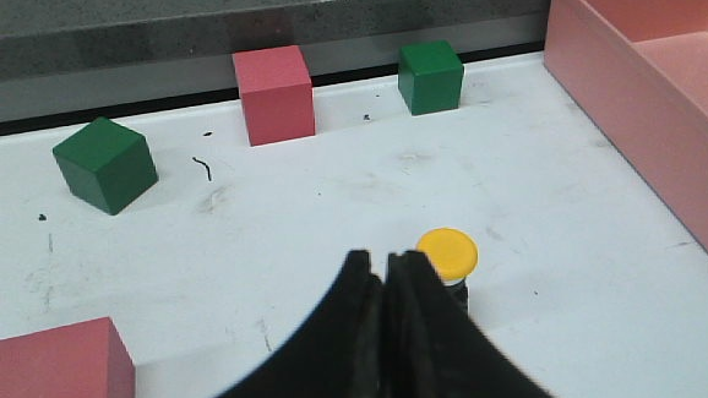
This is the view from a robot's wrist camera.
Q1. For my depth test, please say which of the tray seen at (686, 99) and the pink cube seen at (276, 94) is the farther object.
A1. The pink cube.

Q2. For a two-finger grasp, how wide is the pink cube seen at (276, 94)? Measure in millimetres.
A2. 60 millimetres.

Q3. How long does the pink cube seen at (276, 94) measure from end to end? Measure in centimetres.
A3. 8.5 centimetres.

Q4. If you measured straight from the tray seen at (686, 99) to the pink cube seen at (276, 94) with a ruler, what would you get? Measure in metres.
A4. 0.320 metres.

